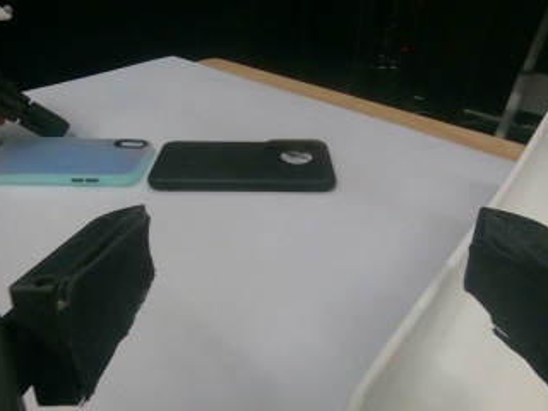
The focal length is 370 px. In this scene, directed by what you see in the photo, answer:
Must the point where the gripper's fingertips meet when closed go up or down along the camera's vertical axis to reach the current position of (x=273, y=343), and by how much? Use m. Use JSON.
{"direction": "down", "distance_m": 0.067}

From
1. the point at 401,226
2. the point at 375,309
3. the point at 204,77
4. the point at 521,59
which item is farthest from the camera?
the point at 521,59

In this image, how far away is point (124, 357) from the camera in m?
0.196

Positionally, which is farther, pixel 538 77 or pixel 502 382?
pixel 538 77

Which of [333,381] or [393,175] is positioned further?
[393,175]

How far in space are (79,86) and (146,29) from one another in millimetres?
823

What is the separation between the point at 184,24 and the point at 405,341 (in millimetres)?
1477

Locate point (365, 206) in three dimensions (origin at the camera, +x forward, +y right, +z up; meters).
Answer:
(0.306, 0.075, -0.001)

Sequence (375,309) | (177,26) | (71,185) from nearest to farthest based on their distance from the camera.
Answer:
(375,309)
(71,185)
(177,26)

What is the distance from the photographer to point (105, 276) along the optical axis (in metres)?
0.070

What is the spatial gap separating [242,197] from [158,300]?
0.386 feet

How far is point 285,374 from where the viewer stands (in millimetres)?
190

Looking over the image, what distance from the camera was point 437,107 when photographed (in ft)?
5.848

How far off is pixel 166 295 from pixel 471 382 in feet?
0.573

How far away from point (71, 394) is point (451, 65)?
1879 mm

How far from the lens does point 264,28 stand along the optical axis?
148.0cm

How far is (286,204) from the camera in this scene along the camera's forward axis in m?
0.308

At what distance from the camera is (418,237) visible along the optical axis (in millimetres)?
277

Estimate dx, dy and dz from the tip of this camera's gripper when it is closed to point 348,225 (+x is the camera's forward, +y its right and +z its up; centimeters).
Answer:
(17.5, 5.0, -0.7)

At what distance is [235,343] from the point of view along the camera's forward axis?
20.4cm

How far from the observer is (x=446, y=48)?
165.3cm

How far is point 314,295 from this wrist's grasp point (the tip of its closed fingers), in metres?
0.129

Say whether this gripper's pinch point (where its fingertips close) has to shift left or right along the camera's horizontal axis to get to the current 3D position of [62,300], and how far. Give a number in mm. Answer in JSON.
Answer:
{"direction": "left", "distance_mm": 41}

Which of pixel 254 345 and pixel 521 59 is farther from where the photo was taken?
pixel 521 59

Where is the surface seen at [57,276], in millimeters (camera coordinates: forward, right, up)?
(60, -35, -12)

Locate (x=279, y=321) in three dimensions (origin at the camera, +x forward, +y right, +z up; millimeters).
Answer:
(216, 3, -67)

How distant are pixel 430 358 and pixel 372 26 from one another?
58.10 inches
